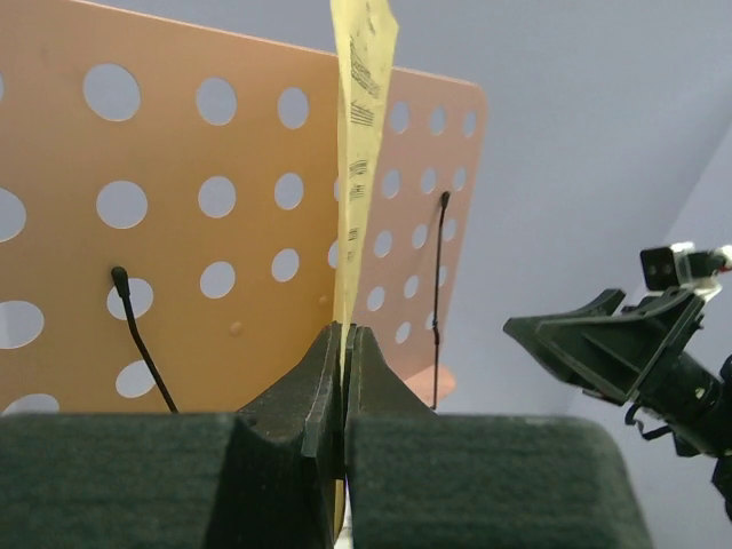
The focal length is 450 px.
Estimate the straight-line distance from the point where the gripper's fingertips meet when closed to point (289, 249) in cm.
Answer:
11.9

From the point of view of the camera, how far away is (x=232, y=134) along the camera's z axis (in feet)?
0.67

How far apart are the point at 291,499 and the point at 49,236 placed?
16.1 centimetres

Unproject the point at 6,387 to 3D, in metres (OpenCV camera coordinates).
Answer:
(-0.141, 0.041, 0.172)

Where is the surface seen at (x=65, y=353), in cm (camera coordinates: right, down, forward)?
(-12.6, 3.1, 18.4)

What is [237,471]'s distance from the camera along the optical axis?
35mm

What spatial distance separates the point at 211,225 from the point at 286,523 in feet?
0.59

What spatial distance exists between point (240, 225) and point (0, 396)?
0.391ft

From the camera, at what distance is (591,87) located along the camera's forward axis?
2.344 ft

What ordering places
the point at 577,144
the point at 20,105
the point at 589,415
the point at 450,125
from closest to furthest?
the point at 20,105, the point at 450,125, the point at 577,144, the point at 589,415

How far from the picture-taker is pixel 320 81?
23.1 cm

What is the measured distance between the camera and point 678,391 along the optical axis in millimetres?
349

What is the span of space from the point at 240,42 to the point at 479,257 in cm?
66.5

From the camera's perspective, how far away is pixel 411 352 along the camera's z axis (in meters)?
0.40

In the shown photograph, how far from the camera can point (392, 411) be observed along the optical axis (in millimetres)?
78

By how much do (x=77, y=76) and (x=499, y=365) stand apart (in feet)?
3.08

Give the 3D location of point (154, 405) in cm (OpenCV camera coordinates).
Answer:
(-10.9, 6.3, 22.5)

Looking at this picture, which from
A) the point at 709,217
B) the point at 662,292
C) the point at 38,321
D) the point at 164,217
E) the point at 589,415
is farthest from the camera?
the point at 589,415

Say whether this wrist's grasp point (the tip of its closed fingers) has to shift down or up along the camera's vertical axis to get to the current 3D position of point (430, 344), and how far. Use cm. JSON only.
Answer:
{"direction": "down", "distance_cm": 4.2}

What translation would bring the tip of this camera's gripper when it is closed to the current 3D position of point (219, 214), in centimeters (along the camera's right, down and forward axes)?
(-6.5, -5.0, 6.5)

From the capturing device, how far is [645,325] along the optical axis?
0.33 m

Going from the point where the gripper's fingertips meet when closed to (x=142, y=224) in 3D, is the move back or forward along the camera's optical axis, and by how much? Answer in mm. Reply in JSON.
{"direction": "forward", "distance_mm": 40}

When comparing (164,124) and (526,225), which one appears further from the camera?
(526,225)

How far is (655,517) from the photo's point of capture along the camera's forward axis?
0.89 m

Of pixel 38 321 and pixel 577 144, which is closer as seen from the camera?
pixel 38 321

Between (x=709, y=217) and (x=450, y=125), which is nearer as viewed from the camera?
(x=450, y=125)
